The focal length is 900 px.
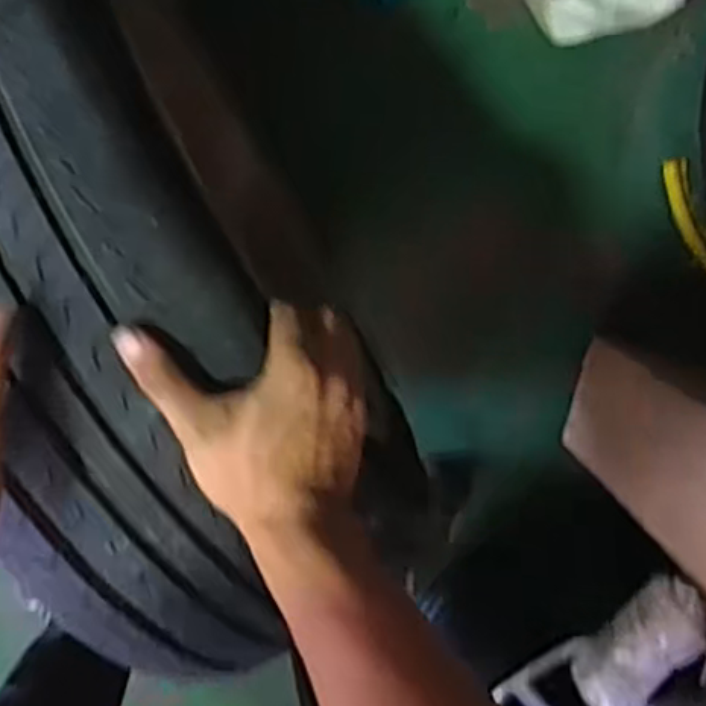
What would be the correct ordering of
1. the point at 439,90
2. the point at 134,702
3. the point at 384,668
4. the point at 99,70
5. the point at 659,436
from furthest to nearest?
1. the point at 134,702
2. the point at 439,90
3. the point at 659,436
4. the point at 99,70
5. the point at 384,668

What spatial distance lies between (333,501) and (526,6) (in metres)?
0.75

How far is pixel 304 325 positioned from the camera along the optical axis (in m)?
0.52

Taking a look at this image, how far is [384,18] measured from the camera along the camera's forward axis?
104.8 centimetres

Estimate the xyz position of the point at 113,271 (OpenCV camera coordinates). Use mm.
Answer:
(-131, -45, 483)

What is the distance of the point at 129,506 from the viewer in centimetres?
52.8

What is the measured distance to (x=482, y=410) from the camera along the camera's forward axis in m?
1.18

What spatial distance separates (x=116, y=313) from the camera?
1.596ft

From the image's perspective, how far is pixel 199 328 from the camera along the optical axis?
49.4 centimetres

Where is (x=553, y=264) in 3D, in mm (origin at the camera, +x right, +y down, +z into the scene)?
(251, -116, 1159)

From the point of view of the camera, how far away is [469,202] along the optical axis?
3.704ft

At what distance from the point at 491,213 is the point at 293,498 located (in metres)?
0.73

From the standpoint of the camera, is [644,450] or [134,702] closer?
[644,450]

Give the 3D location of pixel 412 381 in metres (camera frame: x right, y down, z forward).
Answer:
(0.073, 0.031, 1.180)

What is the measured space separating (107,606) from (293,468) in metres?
0.16

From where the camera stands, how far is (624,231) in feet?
3.75

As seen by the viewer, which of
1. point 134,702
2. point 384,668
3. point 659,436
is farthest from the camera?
point 134,702

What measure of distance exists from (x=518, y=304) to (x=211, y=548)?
0.70 metres

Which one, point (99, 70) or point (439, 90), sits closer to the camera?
point (99, 70)

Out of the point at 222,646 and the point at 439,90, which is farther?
the point at 439,90

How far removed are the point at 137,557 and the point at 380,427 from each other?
350 millimetres

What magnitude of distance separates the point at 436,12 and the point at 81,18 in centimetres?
61.7

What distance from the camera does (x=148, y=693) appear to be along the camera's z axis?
131.4 centimetres
